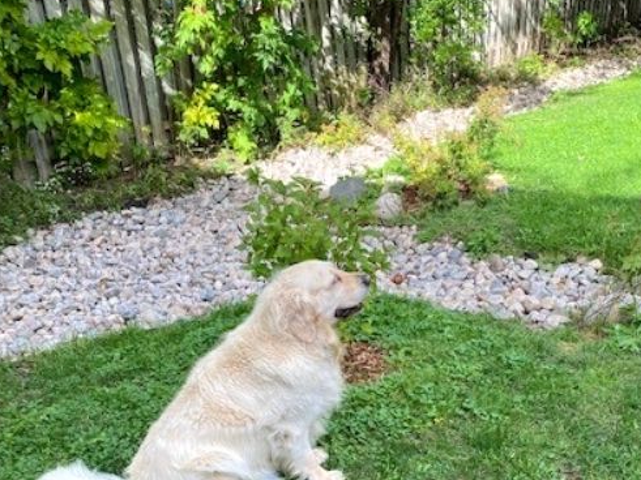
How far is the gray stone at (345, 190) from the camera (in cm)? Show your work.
Edges: (328, 189), (366, 189)
True size ≈ 35.1 cm
Size in the image = 366 − 328 = 38 px
Focal length ≈ 720 px
Distance from the camera = focal length × true size ÷ size in the image = 720 × 35.1 ÷ 38 = 665.1 cm
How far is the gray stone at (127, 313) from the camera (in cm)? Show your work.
Edges: (118, 312), (139, 312)
True size ≈ 14.6 cm
Size in the image = 139 − 118 = 21 px
Distance from the camera = focal length × true size ÷ size in the image = 720 × 14.6 ÷ 21 = 500.6 cm
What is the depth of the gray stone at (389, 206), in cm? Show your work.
Edges: (389, 191), (389, 221)
True size ≈ 26.2 cm
Size in the image = 221 − 191 = 30 px
Distance from the camera = focal length × true size ÷ size in the image = 720 × 26.2 ÷ 30 = 628.8 cm
